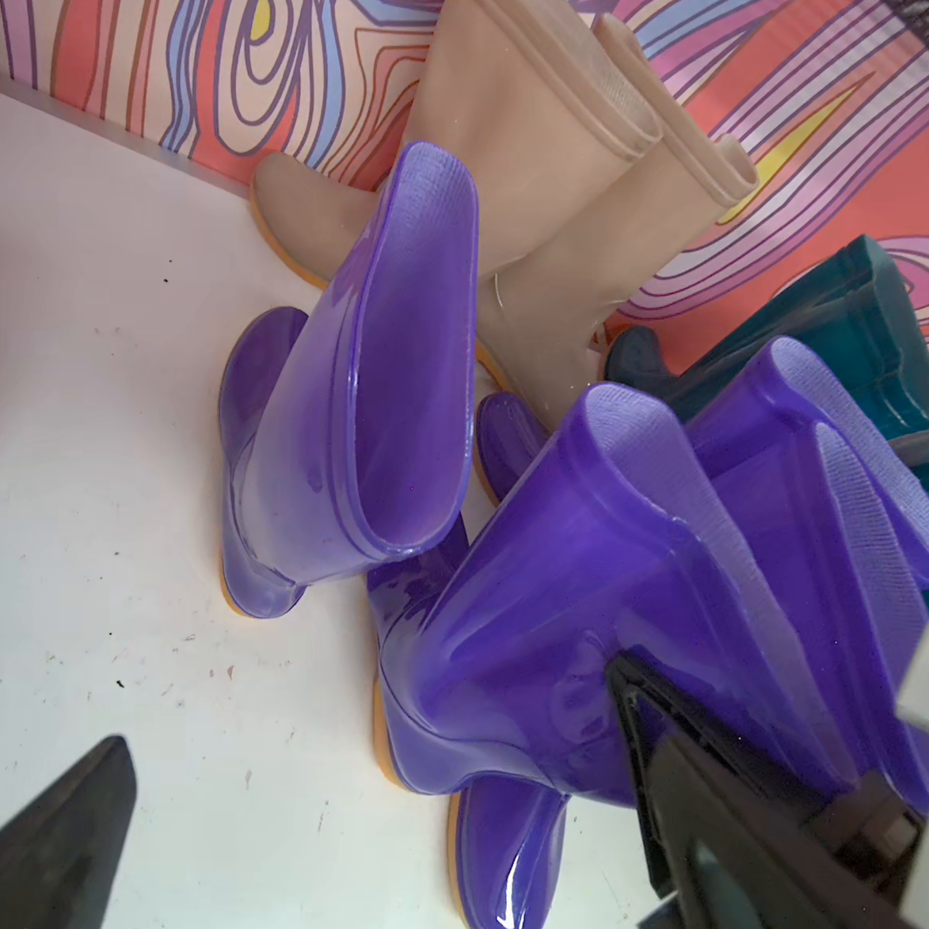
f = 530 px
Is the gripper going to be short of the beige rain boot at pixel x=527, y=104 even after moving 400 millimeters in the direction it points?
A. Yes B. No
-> B
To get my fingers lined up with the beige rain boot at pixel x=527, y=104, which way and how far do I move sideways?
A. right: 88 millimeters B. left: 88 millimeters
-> A
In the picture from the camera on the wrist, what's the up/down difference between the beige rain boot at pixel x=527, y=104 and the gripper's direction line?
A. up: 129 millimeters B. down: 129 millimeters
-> A
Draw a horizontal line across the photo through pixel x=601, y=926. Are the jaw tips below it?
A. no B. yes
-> A
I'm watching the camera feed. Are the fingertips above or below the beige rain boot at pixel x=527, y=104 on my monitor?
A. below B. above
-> A
